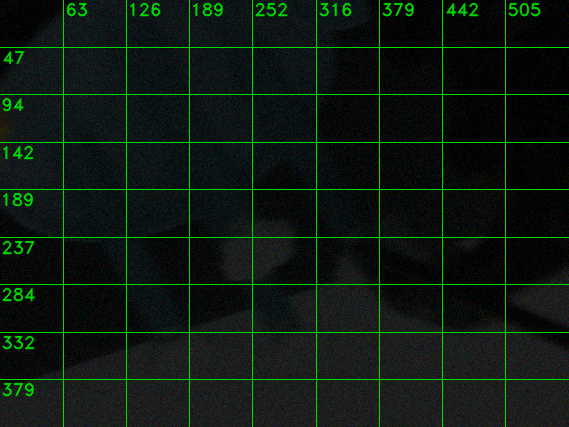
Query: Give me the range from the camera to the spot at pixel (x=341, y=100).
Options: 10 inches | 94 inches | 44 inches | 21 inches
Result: 21 inches
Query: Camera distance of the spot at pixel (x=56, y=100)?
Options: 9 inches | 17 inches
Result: 17 inches
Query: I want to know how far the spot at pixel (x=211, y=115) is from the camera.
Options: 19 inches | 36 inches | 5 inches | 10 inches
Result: 19 inches
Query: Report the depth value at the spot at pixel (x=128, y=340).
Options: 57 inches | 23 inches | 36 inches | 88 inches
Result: 23 inches
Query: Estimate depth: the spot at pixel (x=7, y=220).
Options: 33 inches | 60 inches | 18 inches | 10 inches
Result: 18 inches
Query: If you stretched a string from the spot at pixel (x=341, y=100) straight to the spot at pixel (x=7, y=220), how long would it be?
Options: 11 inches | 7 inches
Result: 7 inches
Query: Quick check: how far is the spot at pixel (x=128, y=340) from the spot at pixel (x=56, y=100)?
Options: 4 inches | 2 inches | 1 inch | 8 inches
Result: 8 inches
